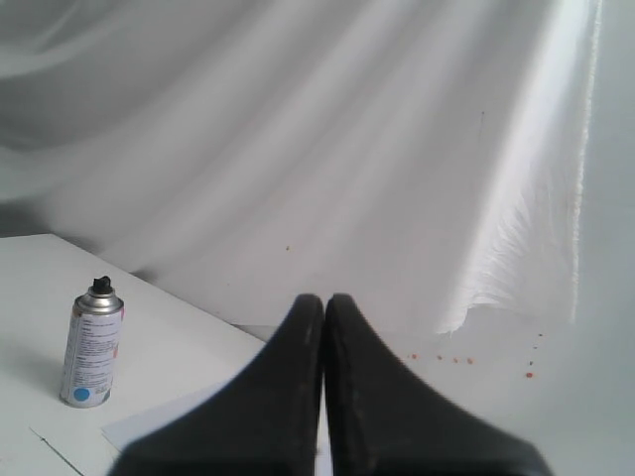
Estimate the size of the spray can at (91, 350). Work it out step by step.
Physical span ~ 17.1 cm
Endpoints: (82, 407), (104, 275)
Span in the image = sqrt((104 - 82)**2 + (407 - 275)**2) = 134 px
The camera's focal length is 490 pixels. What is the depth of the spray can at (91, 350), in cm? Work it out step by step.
Depth = focal length * physical span / span in the image = 490 * 17.1 / 134 = 62.5 cm
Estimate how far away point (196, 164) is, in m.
0.92
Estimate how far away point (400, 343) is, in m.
0.76
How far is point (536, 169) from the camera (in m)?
0.63
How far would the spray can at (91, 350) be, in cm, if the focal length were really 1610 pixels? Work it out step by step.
Depth = focal length * physical span / span in the image = 1610 * 17.1 / 134 = 205.5 cm
